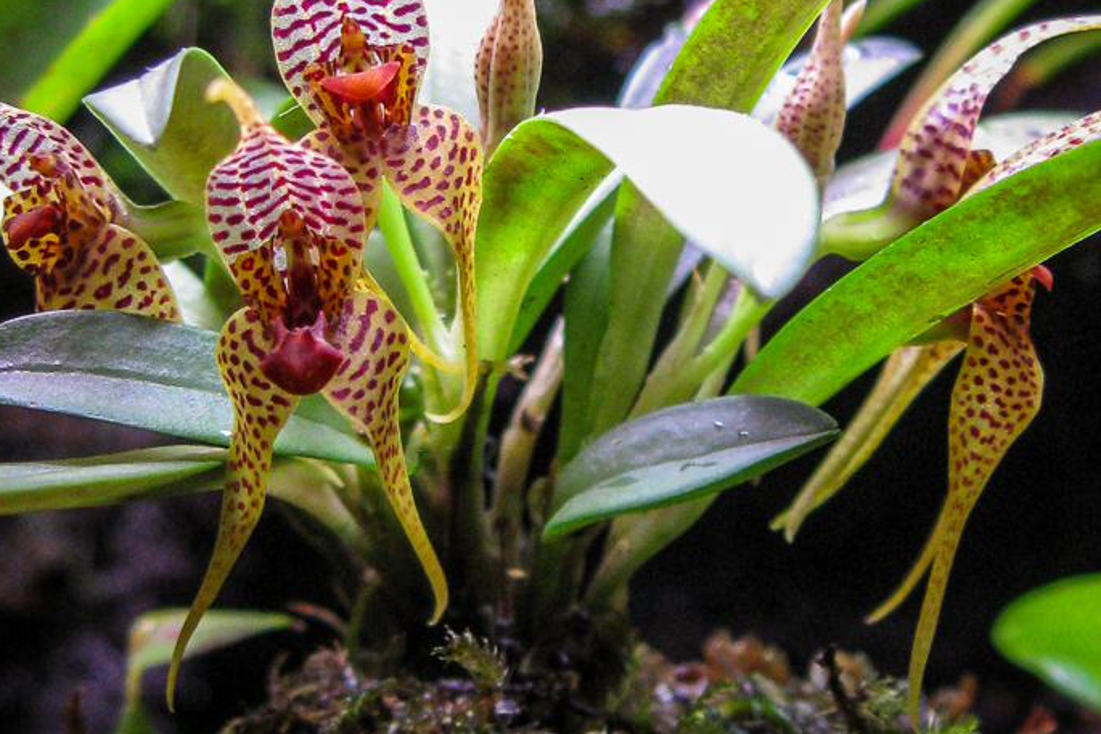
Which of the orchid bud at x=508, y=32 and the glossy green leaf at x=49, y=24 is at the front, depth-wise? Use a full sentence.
Of the two, the orchid bud at x=508, y=32 and the glossy green leaf at x=49, y=24, the one nearest the camera is the orchid bud.
